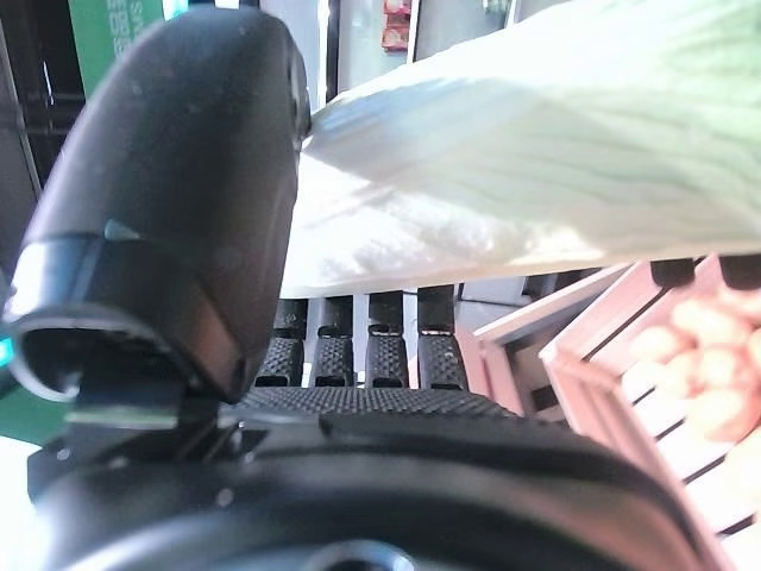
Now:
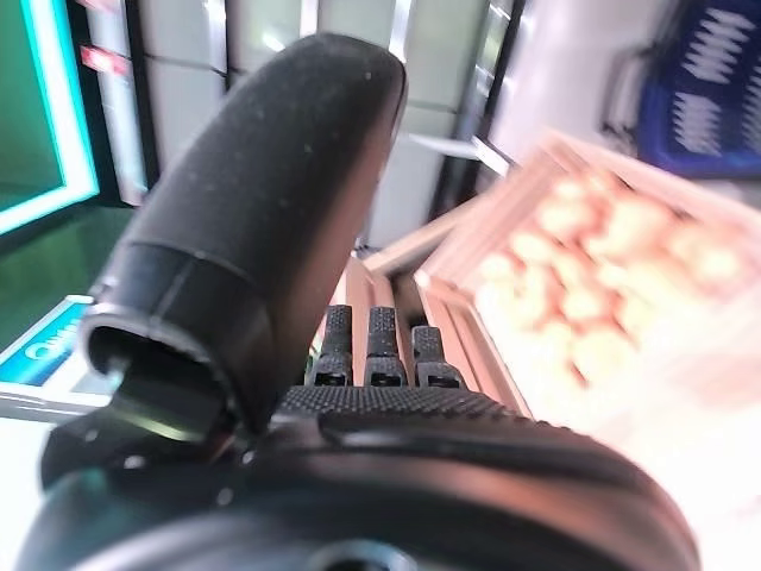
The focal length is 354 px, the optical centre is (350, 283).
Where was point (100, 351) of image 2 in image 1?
on the gripper
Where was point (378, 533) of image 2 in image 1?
on the gripper
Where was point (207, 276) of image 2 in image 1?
on the gripper
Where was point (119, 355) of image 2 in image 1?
on the gripper
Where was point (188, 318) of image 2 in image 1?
on the gripper
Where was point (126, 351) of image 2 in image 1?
on the gripper
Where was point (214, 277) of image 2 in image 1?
on the gripper
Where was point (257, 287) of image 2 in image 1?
on the gripper
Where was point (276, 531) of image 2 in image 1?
on the gripper
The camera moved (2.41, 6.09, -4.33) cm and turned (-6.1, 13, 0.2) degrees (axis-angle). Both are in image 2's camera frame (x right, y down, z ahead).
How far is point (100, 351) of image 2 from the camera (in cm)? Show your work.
In image 1: it moves with the camera, so can't triangulate
Depth by eye ≈ 5.2 cm
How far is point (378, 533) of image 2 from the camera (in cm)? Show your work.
In image 1: it moves with the camera, so can't triangulate
Depth by eye ≈ 4.7 cm
